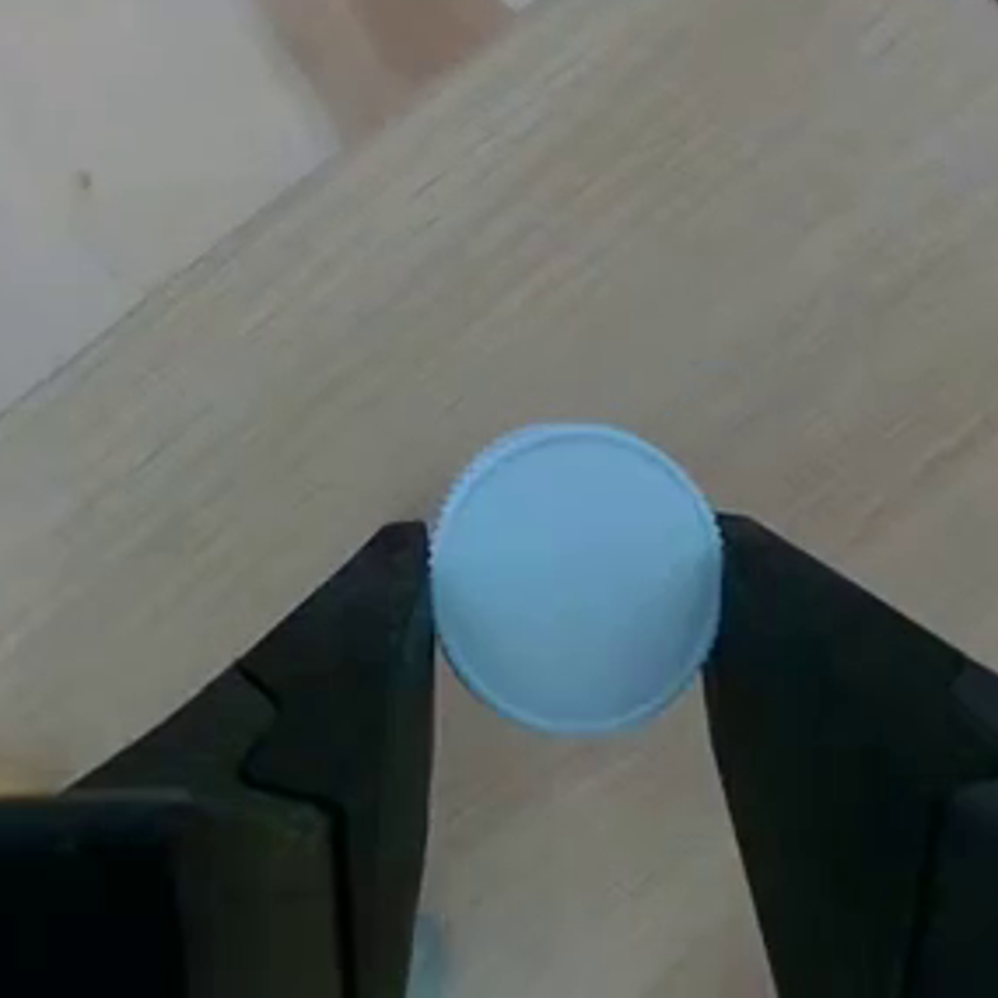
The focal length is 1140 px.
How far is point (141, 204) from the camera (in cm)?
20.4
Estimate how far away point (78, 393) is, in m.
0.16
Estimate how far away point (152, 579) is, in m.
0.16
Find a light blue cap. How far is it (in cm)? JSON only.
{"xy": [572, 572], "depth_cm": 9.9}
